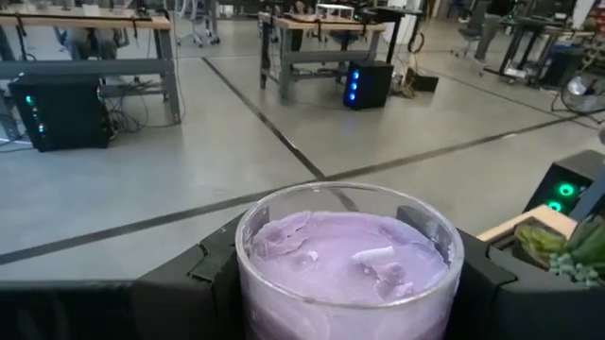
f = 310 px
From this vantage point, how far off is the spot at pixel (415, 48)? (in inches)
approximately 161.5 in

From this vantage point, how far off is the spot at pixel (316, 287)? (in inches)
approximately 2.7 in

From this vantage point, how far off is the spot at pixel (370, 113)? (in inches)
approximately 132.6 in

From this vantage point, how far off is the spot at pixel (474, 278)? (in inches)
approximately 2.6 in

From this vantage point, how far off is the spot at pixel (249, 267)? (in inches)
approximately 2.7 in

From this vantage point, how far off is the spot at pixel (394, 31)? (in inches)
approximately 139.4 in

